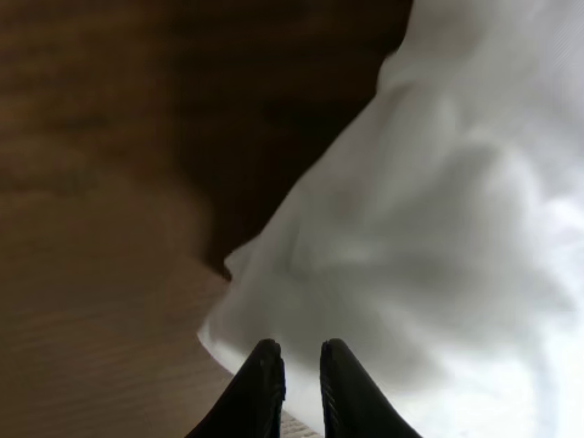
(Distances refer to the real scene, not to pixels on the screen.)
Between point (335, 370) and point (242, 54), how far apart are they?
10.3 centimetres

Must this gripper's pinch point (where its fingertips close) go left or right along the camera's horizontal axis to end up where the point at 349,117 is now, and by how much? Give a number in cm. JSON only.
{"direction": "right", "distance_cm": 1.9}

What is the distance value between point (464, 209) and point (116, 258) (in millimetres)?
141

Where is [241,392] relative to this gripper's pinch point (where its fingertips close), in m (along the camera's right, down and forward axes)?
(-0.010, -0.004, -0.028)

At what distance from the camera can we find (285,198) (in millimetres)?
143

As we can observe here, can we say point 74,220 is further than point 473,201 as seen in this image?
No

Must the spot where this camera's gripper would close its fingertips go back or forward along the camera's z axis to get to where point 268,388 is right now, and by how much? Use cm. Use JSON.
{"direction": "back", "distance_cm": 2.4}

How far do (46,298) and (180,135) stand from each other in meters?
0.08

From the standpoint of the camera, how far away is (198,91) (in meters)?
0.13

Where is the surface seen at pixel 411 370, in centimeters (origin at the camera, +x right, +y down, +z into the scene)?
(5.3, 6.7, 17.3)

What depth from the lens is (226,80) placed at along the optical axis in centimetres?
13.3

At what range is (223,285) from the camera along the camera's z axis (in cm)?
15.0

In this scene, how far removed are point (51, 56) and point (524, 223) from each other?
18.7 centimetres

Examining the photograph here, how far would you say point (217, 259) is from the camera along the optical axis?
14.7cm

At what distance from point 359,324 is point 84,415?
0.12m

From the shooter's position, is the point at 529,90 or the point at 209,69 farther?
the point at 529,90

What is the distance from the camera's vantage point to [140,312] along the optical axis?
152 millimetres

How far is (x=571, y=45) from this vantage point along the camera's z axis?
143 millimetres

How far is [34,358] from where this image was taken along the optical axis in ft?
0.52

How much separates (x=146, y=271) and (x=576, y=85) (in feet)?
0.58

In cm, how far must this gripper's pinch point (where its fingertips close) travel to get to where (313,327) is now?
8.9

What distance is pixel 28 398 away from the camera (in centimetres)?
16.1

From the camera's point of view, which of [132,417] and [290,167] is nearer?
[290,167]

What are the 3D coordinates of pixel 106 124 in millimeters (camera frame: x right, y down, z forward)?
(-64, -32, 137)

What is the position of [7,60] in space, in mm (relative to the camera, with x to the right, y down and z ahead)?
(-94, -53, 132)
